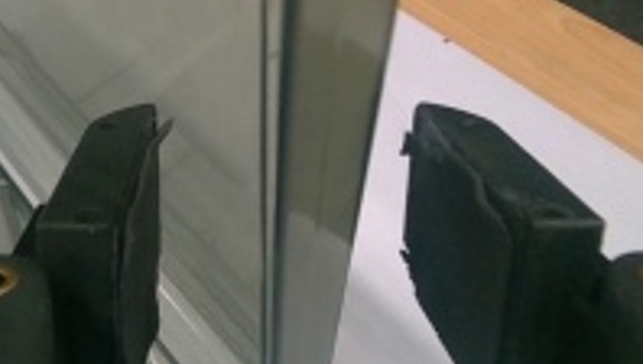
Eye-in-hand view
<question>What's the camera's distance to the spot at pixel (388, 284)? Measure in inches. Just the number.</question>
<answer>8.9</answer>
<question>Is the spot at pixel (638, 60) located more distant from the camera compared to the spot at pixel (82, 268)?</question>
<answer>Yes</answer>
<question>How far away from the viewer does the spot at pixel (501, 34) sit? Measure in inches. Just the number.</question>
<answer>13.8</answer>
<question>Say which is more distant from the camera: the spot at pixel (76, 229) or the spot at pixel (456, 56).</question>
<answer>spot at pixel (456, 56)</answer>
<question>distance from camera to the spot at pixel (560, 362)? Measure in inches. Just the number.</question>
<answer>3.2</answer>
